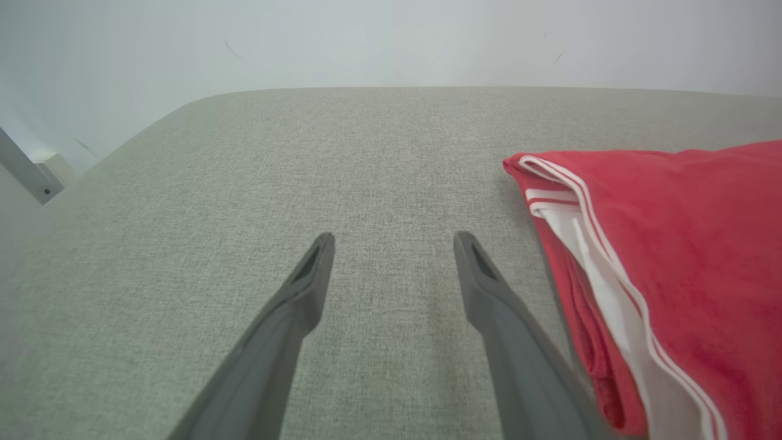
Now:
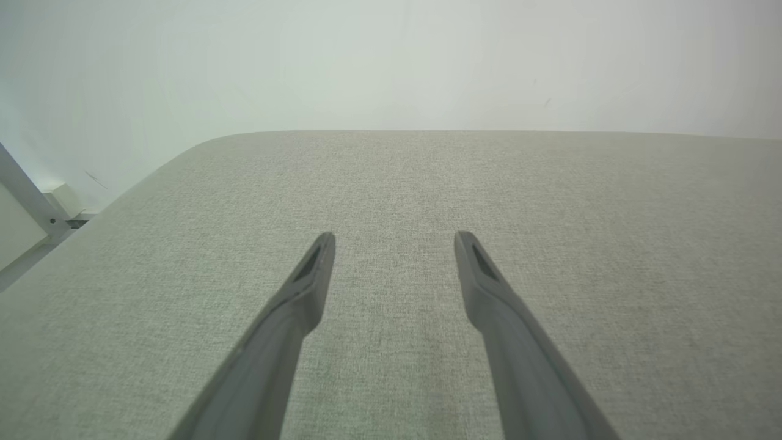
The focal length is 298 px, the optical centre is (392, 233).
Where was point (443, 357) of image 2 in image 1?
[446, 354]
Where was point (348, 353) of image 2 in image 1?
[345, 347]
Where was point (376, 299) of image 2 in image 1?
[375, 290]
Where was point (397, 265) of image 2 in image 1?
[399, 253]
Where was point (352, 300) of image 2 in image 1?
[350, 291]
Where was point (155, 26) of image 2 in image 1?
out of view
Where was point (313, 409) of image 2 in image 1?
[308, 406]
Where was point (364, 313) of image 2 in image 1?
[363, 304]
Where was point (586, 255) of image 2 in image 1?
hidden
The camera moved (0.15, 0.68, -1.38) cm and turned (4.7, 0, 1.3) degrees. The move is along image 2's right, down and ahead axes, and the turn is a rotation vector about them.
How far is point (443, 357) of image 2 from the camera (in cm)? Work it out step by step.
Same point in image 1: (446, 354)
Lens distortion: small
Without the rotation = (446, 354) rotated by (-4.7, 0, -1.3) degrees = (451, 382)
Disparity in y = 382 - 357 = 25 px
Pixels from centre = 382 - 233 = 149 px
Depth = (focal length × move down - pixels from centre × move ahead) / disparity = (298 × 0.68 - 149 × (-1.38)) / 25 = (202.64 - (-205.62)) / 25 = 408.26 / 25 = 16.3 cm
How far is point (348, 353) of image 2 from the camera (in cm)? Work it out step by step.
Same point in image 1: (345, 347)
Lens distortion: small
Without the rotation = (345, 347) rotated by (-4.7, 0, -1.3) degrees = (346, 377)
Disparity in y = 377 - 353 = 24 px
Pixels from centre = 377 - 233 = 144 px
Depth = (focal length × move down - pixels from centre × move ahead) / disparity = (298 × 0.68 - 144 × (-1.38)) / 24 = (202.64 - (-198.72)) / 24 = 401.36 / 24 = 16.7 cm
